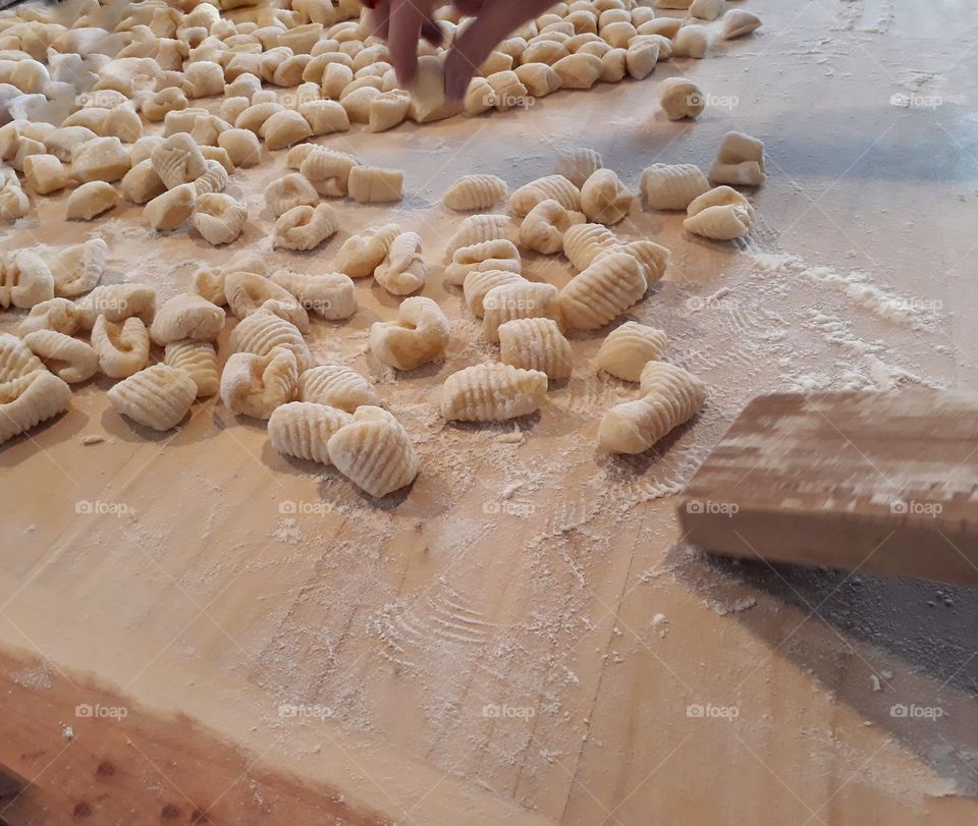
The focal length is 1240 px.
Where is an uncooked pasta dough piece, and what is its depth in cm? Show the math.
Location: (492, 393)
Edges: (441, 399), (546, 386)
Span in the image = √((546 − 441)² + (399 − 386)²) = 106 px
Physical span ≈ 3.1 cm
Distance = focal length × physical span / span in the image = 1240 × 3.1 / 106 = 36.3 cm
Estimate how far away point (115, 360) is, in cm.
39.0
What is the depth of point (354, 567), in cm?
33.6
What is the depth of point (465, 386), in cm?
36.4
